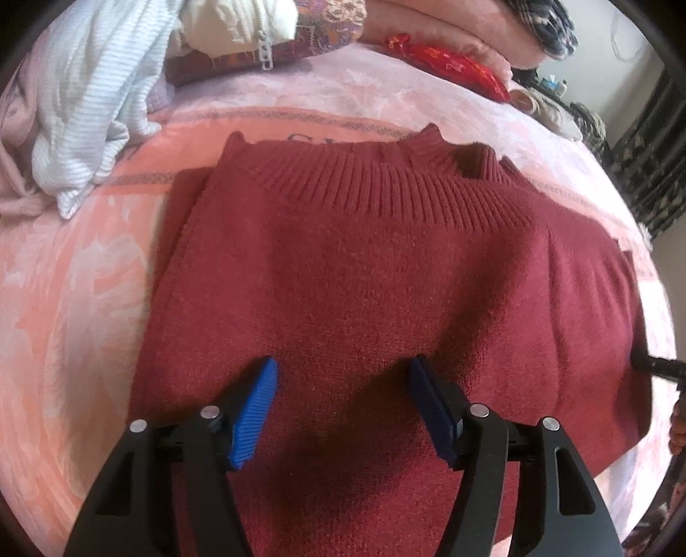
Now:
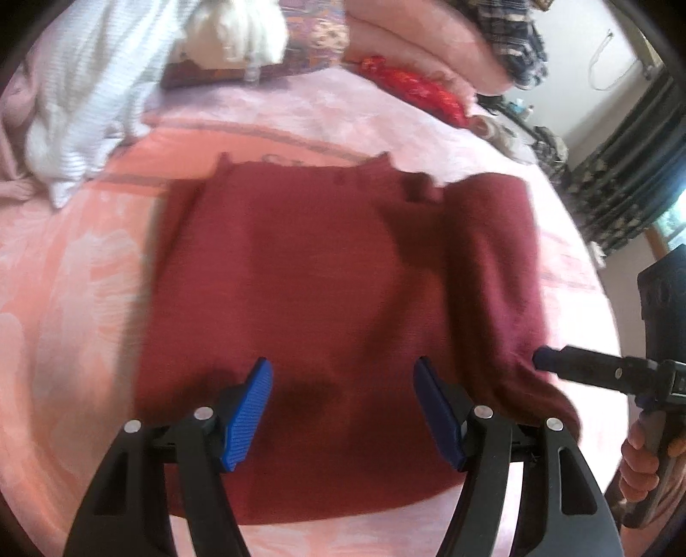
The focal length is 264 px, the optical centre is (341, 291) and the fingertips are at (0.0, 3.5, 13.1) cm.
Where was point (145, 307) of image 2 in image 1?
[149, 321]
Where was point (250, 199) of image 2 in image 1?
[265, 184]
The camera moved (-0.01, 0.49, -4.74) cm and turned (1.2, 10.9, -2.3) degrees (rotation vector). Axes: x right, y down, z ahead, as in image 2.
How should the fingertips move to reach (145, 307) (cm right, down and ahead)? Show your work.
In image 1: (149, 321)
Lens distortion: significant, but it mostly cancels in the depth
Corrected for the turn = (149, 321) rotated by (-1.2, -10.9, 2.3) degrees = (56, 322)
Disparity in x = 56 - 145 = -89 px
Pixels from centre = 56 - 341 = -285 px
Depth = (focal length · move right - pixels from centre · move ahead) / disparity = (264 · (-0.01) - (-285) · (-4.74)) / (-89) = (-2.64 - 1350.9) / (-89) = -1353.54 / (-89) = 15.2 cm
Right of the camera ≈ -14.2 cm
Down from the camera ≈ 1.2 cm
From the fingertips = (right, down, depth) - fingertips = (-14.2, 1.2, 15.2) - (0.0, 3.5, 13.1) = (-14.2, -2.3, 2.1) cm
Would the fingertips close on that exact spot? no
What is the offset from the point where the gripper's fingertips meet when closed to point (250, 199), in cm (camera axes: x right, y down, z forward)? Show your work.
In image 1: (265, 184)
Lens distortion: too large to triangulate
Depth ≈ 18.9 cm
Right of the camera ≈ -7.2 cm
Down from the camera ≈ -7.1 cm
From the fingertips = (right, down, depth) - fingertips = (-7.2, -7.1, 18.9) - (0.0, 3.5, 13.1) = (-7.2, -10.6, 5.8) cm
Would the fingertips close on that exact spot? no
